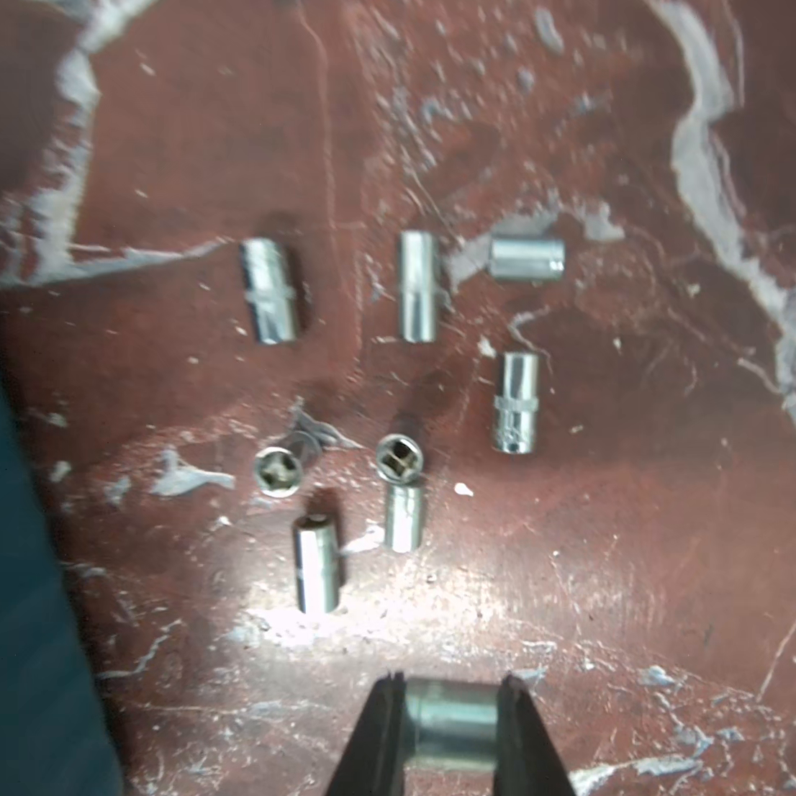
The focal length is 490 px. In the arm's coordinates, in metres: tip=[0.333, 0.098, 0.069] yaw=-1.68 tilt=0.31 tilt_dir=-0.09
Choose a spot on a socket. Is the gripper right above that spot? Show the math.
Socket: pixel (454, 724)
Where the gripper would land: (448, 701)
Gap right in the picture ≈ 0.002 m
Gap up in the picture ≈ 0.000 m
Picture right, in the arm's axes = (cos(yaw), sin(yaw)) = (cos(-1.68), sin(-1.68)) = (-0.109, -0.994)
Picture up, in the arm's axes = (-sin(yaw), cos(yaw)) = (0.994, -0.109)
Move = gap right * picture right + gap up * picture up = 0.002 * (-0.109, -0.994) + 0.000 * (0.994, -0.109) = (0.000, -0.002) m
Target = tip + move = (0.333, 0.098) + (0.000, -0.002) = (0.333, 0.096) m
Length of the move = sqrt(0.000^2 + (-0.002)^2) = 0.002 m
Lined up (within 0.02 m)? 0.002 < 0.02, so yes
